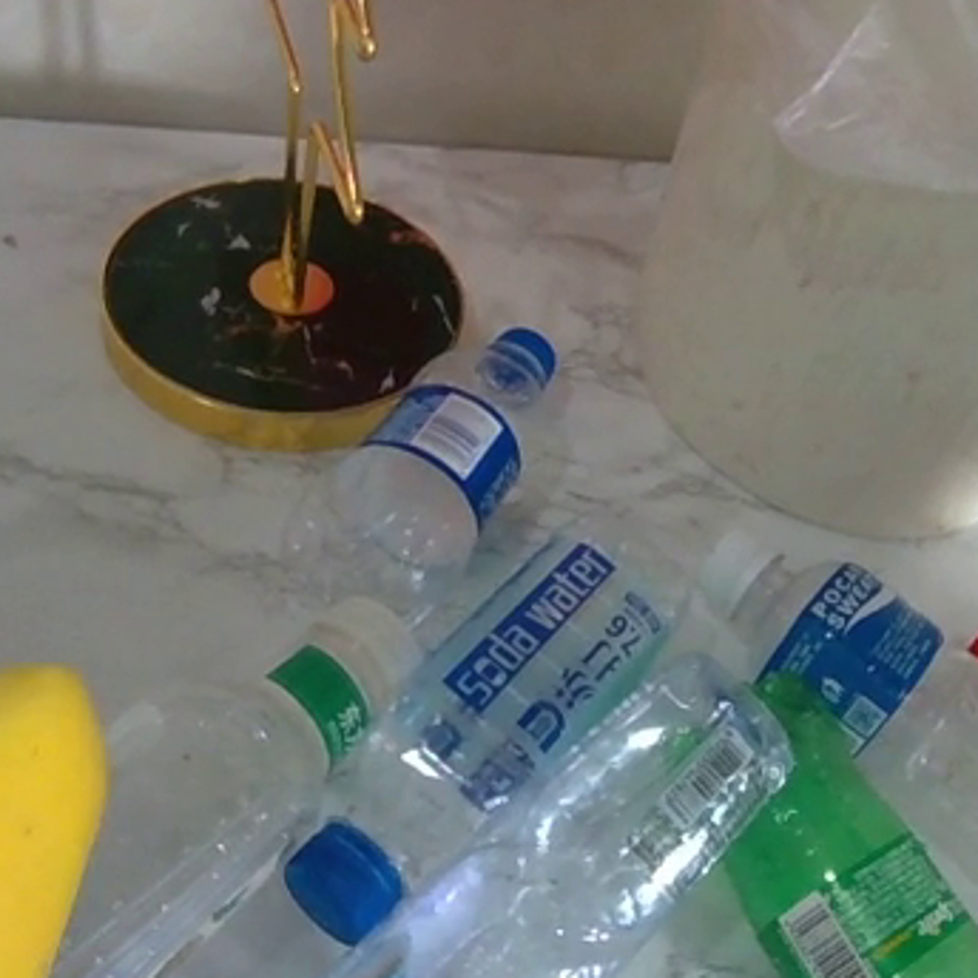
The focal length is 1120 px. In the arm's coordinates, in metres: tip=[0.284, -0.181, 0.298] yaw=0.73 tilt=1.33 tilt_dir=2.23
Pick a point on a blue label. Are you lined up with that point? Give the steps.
Blue label: pixel (487, 450)
Going straight down, the gripper lands: below the picture
Gap right in the picture ≈ 0.002 m
Gap up in the picture ≈ 0.235 m
Picture right, in the arm's axes = (cos(yaw), sin(yaw)) = (cos(0.73), sin(0.73)) = (0.745, 0.667)
Picture up, in the arm's axes = (-sin(yaw), cos(yaw)) = (-0.667, 0.745)
Move = gap right * picture right + gap up * picture up = 0.002 * (0.745, 0.667) + 0.235 * (-0.667, 0.745) = (-0.155, 0.176) m
Target = tip + move = (0.284, -0.181) + (-0.155, 0.176) = (0.129, -0.005) m
Distance to move = sqrt((-0.155)^2 + 0.176^2) = 0.235 m
Lined up (within 0.02 m)? 0.235 >= 0.02, so no
